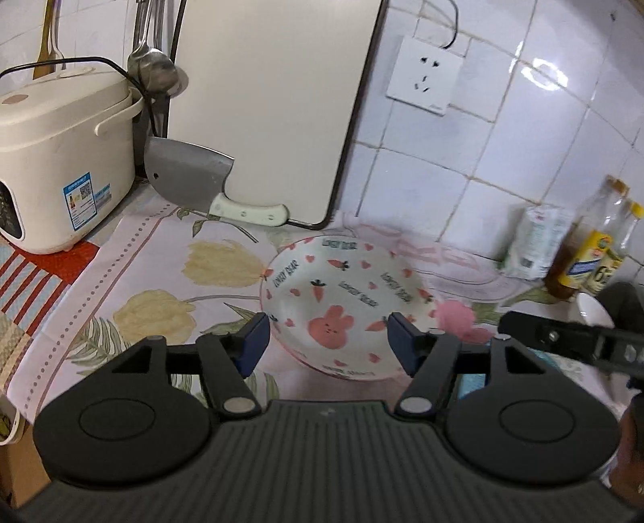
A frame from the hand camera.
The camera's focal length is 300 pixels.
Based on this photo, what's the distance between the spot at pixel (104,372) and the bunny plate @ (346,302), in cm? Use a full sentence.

As the crow flies, the spot at pixel (104,372) to the bunny plate @ (346,302) is 30.5 cm.

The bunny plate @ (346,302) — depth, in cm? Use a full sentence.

From the viewpoint of this photo, the bunny plate @ (346,302) is 35.2 cm away.

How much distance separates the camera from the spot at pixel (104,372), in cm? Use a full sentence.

The camera sees the spot at pixel (104,372) at a depth of 6.1 cm.

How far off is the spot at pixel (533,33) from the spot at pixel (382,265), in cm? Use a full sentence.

Going straight from the spot at pixel (382,265) to the spot at pixel (533,33) covers 41.6 cm.

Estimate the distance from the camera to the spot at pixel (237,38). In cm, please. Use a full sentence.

The distance from the camera to the spot at pixel (237,38) is 31.6 cm.

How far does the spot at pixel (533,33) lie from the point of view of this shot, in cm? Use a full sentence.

As far as I can tell, the spot at pixel (533,33) is 26.2 cm from the camera.

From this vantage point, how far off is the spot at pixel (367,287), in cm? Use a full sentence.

As far as I can tell, the spot at pixel (367,287) is 37.8 cm from the camera.

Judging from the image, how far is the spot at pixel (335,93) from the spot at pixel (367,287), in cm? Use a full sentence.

The spot at pixel (335,93) and the spot at pixel (367,287) are 25.2 cm apart.

